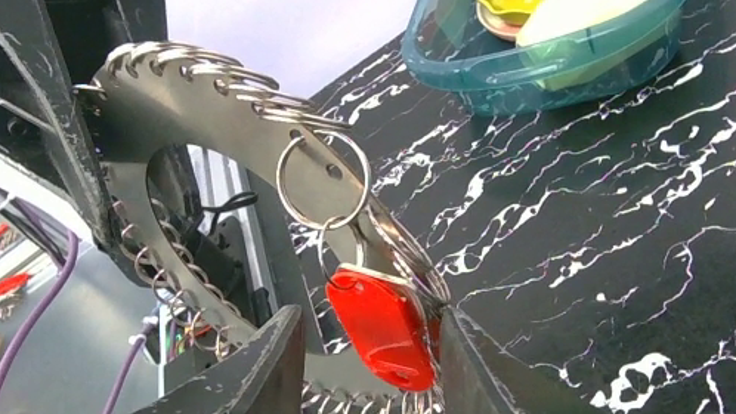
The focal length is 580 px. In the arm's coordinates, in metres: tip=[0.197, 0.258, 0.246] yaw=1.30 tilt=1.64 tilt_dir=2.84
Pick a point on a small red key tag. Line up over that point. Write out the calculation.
Small red key tag: at (376, 309)
Where the gripper would land: (369, 318)
Offset right in the picture ≈ 0.005 m
Offset up in the picture ≈ -0.005 m
Picture right, in the arm's axes = (cos(yaw), sin(yaw)) = (cos(1.30), sin(1.30)) = (0.267, 0.964)
Picture up, in the arm's axes = (-sin(yaw), cos(yaw)) = (-0.964, 0.267)
Move = offset right · picture right + offset up · picture up = 0.005 · (0.267, 0.964) + (-0.005) · (-0.964, 0.267) = (0.006, 0.003) m
Target = tip + move = (0.197, 0.258) + (0.006, 0.003) = (0.203, 0.261) m
Length of the move = √(0.006² + 0.003²) = 0.007 m
Lined up before the move (within 0.02 m)? 0.007 < 0.02, so yes
